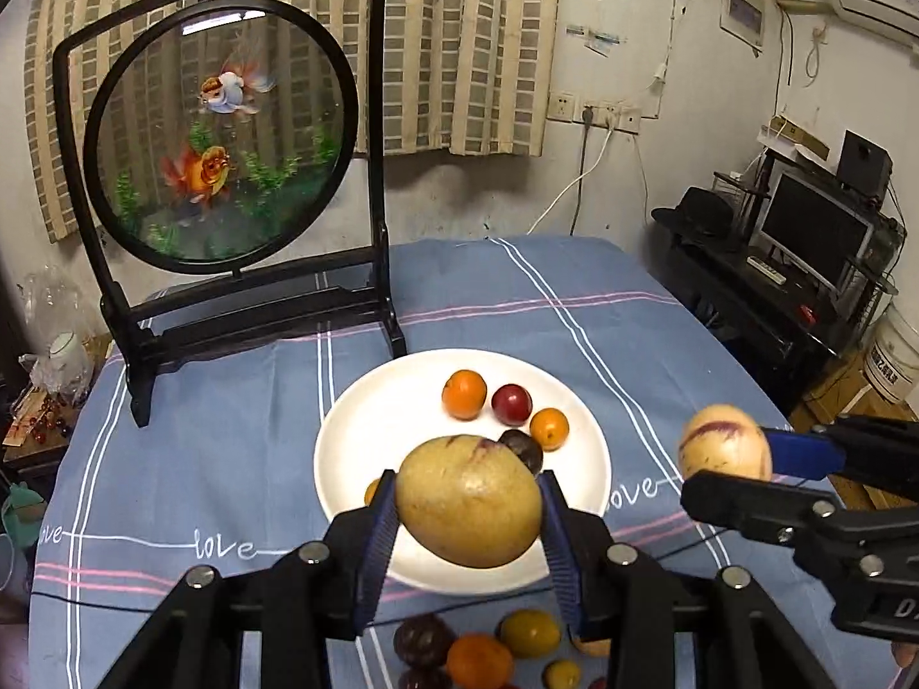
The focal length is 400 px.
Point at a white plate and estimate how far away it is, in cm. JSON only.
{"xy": [393, 409], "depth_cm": 38.0}
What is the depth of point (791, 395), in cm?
83.0
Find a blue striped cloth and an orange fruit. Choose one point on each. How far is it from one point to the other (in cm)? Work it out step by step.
Blue striped cloth: at (215, 482), depth ~ 31.0 cm
Orange fruit: at (464, 392), depth ~ 36.4 cm
Difference across the image ~ 25.2 cm
Depth difference = 36.4 - 31.0 = 5.4 cm
Distance = sqrt(difference across the image**2 + depth difference**2) = sqrt(25.2**2 + 5.4**2) = 25.8 cm
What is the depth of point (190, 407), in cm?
37.1
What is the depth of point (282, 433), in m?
0.36
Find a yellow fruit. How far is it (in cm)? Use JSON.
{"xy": [721, 438], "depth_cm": 10.7}
